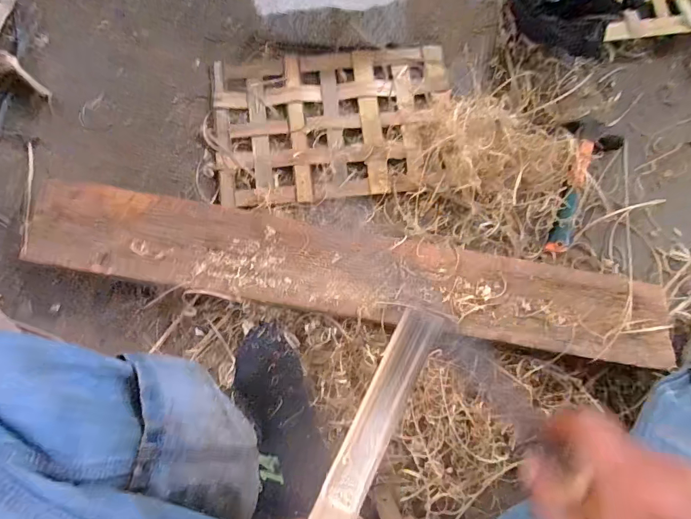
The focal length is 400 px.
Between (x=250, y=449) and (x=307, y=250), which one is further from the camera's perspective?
(x=307, y=250)

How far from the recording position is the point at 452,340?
534 millimetres

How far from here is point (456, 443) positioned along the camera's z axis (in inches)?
20.81

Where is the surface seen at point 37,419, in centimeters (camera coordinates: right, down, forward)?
(-21.5, 11.1, 26.8)

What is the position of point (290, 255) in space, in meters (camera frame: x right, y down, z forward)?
(-0.070, -0.005, 0.504)

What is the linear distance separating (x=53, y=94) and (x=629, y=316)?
2.741ft

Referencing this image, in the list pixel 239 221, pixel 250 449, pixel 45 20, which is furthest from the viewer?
pixel 45 20

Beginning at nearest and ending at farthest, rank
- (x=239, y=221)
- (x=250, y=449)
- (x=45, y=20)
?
1. (x=250, y=449)
2. (x=239, y=221)
3. (x=45, y=20)

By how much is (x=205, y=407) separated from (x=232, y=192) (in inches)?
11.72

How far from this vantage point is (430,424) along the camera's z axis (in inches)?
20.63

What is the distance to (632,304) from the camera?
538 mm

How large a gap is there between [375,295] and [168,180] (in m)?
0.33

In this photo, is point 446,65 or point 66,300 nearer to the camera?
point 66,300

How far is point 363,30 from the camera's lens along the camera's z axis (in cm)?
58.3

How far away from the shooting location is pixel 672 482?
0.19m

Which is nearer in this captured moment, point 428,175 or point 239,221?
point 239,221

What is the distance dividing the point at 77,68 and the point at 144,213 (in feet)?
0.86

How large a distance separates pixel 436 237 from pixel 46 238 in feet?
1.65

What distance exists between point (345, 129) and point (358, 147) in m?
0.03

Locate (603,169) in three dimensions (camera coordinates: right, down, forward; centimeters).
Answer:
(38.8, -13.6, 62.3)

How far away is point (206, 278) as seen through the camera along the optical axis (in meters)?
0.49

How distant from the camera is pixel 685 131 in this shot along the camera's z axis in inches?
25.47

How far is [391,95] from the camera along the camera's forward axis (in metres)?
0.60
